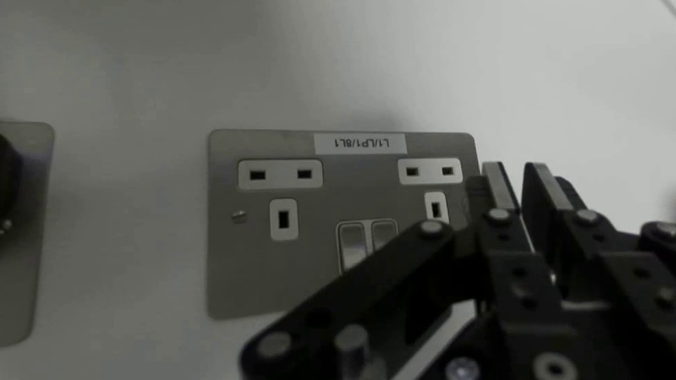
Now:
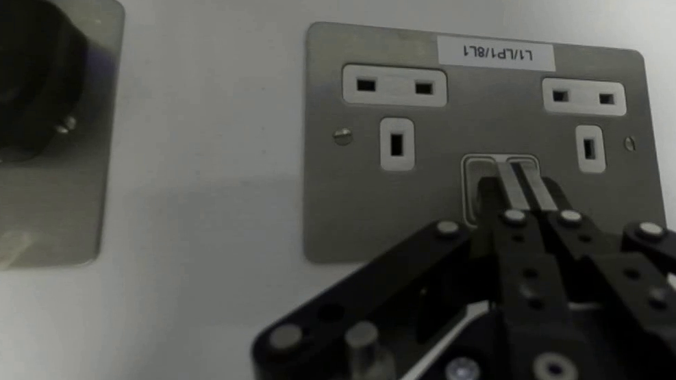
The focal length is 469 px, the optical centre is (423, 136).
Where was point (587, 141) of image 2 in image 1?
[434, 204]
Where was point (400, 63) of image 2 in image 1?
[284, 156]
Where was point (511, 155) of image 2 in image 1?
[375, 219]
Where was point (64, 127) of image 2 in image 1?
[1, 229]
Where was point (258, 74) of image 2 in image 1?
[168, 173]
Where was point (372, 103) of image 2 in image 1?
[263, 189]
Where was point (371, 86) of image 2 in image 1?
[261, 176]
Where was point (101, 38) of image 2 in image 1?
[33, 154]
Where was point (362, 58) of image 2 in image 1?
[254, 154]
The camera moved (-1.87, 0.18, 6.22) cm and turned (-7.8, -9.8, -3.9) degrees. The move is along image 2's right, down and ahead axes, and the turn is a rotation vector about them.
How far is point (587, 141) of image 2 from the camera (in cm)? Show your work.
Match in image 1: (434, 204)
Lens distortion: small
Without the rotation = (434, 204) rotated by (7.8, 9.8, 3.9) degrees = (512, 144)
Shift in x = 512 - 587 = -75 px
Pixels from centre = 512 - 423 = 89 px
Depth = (focal length * move right - pixels from centre * move ahead) / shift = (469 * (-1.87) - 89 * 6.22) / (-75) = (-877.03 - 553.58) / (-75) = -1430.61 / (-75) = 19.1 cm
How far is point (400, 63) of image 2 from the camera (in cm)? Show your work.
Match in image 1: (284, 156)
Lens distortion: small
Without the rotation = (284, 156) rotated by (7.8, 9.8, 3.9) degrees = (369, 86)
Shift in x = 369 - 400 = -31 px
Pixels from centre = 369 - 423 = -54 px
Depth = (focal length * move right - pixels from centre * move ahead) / shift = (469 * (-1.87) - (-54) * 6.22) / (-31) = (-877.03 - (-335.88)) / (-31) = -541.15 / (-31) = 17.5 cm
